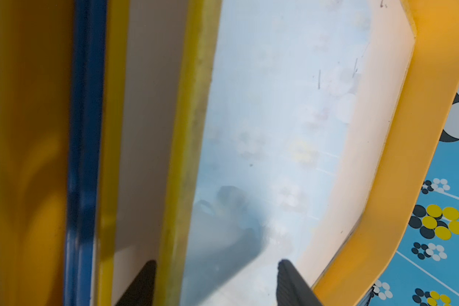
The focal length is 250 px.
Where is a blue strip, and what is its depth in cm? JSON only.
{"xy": [92, 85], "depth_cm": 8.8}
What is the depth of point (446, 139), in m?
0.56
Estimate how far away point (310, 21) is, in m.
0.09
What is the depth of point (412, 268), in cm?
60.5
